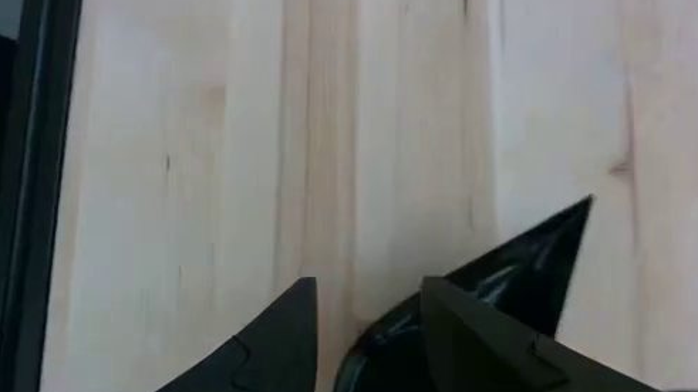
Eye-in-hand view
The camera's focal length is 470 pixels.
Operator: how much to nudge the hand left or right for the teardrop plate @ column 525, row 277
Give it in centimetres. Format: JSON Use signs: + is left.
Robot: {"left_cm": -3.8}
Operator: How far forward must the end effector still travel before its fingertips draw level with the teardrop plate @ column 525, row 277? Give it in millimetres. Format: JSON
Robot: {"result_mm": 10}
